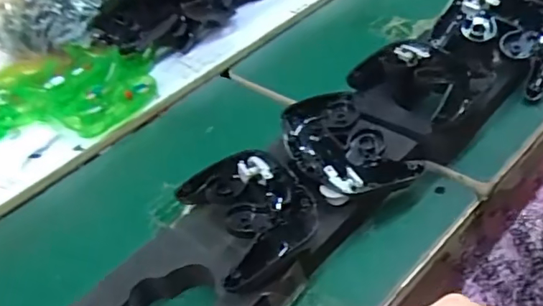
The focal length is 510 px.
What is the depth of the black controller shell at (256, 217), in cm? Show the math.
Endpoints: (207, 167), (266, 279)
Physical span ≈ 11.4 cm
Span in the image = sqrt((266 - 207)^2 + (279 - 167)^2) = 127 px
Depth = focal length * physical span / span in the image = 510 * 11.4 / 127 = 45.8 cm
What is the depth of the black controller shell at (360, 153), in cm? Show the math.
Endpoints: (298, 101), (379, 188)
Physical span ≈ 11.7 cm
Span in the image = sqrt((379 - 298)^2 + (188 - 101)^2) = 119 px
Depth = focal length * physical span / span in the image = 510 * 11.7 / 119 = 50.1 cm
